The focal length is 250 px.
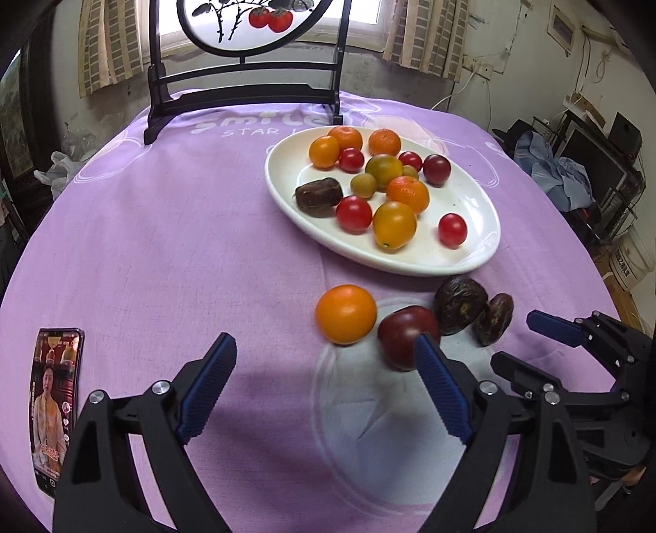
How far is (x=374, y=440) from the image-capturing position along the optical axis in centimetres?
12.5

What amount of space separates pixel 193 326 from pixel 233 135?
29.4cm

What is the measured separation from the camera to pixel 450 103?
2.939ft

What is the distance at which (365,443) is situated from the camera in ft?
0.408

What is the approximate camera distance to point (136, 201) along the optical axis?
22.3cm

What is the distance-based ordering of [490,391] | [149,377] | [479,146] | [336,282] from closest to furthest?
[490,391] → [149,377] → [336,282] → [479,146]

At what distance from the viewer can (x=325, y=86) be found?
867mm

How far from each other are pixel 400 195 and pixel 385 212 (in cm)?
4.3

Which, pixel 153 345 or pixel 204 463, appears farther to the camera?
pixel 153 345

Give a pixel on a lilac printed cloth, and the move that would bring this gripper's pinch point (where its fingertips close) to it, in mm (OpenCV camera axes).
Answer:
(163, 245), offset (-144, -57, 63)

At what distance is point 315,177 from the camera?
26.6 cm

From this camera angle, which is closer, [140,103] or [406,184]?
[406,184]

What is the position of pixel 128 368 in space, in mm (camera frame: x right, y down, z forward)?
(-137, 69, 128)

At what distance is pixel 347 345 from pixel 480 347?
4.41 inches

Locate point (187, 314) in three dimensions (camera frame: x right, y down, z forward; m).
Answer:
(-0.098, 0.032, 0.161)

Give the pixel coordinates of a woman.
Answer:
[55, 405]

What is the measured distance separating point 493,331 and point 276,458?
16.8cm

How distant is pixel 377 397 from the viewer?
14.3 centimetres

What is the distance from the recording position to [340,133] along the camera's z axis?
274mm
